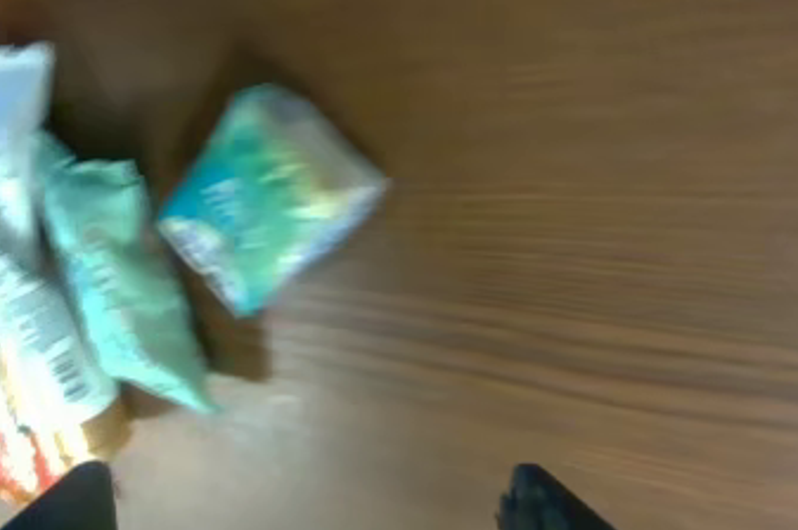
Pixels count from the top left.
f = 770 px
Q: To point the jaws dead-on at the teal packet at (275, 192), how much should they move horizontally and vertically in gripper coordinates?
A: left: 10 millimeters; down: 24 millimeters
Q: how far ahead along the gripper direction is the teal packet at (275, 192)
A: 160 millimeters
